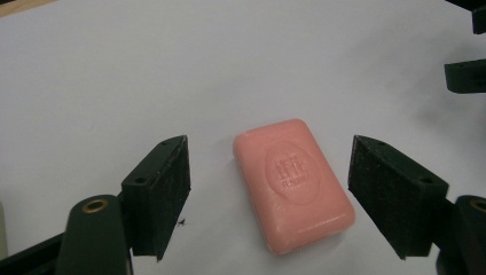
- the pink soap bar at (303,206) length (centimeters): 7.5
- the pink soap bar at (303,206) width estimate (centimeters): 5.1
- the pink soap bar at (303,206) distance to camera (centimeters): 13.9
